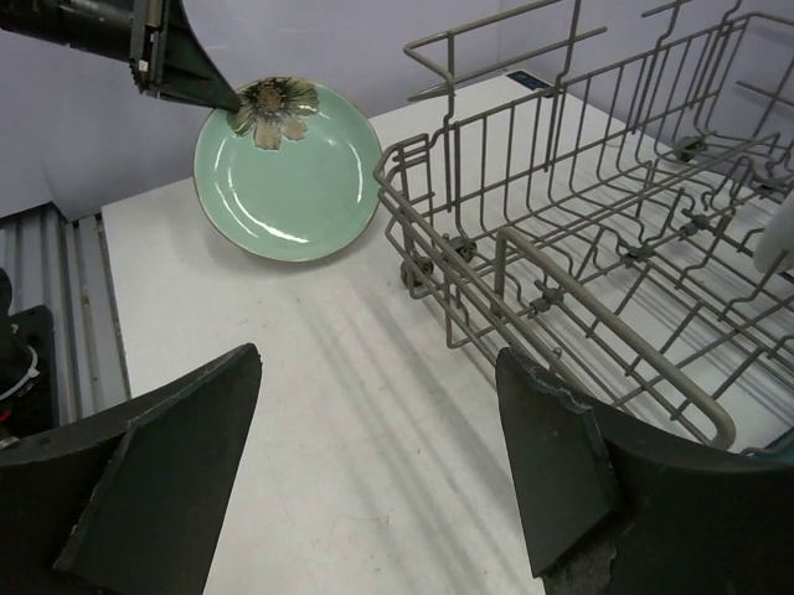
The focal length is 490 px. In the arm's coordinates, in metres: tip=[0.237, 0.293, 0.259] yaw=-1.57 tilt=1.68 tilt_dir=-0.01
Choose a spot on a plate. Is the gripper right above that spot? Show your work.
Plate: at (292, 174)
Spot straight below the gripper: (413, 590)
Error right in the picture ≈ -0.123 m
Error up in the picture ≈ 0.390 m
Picture right, in the arm's axes = (cos(yaw), sin(yaw)) = (cos(-1.57), sin(-1.57)) = (0.001, -1.000)
Picture up, in the arm's axes = (-sin(yaw), cos(yaw)) = (1.000, 0.001)
Move = error right * picture right + error up * picture up = -0.123 * (0.001, -1.000) + 0.390 * (1.000, 0.001) = (0.390, 0.123) m
Target = tip + move = (0.237, 0.293) + (0.390, 0.123) = (0.627, 0.416) m
Distance to move = sqrt(0.390^2 + 0.123^2) = 0.409 m
Lined up (within 0.02 m)? 0.409 >= 0.02, so no
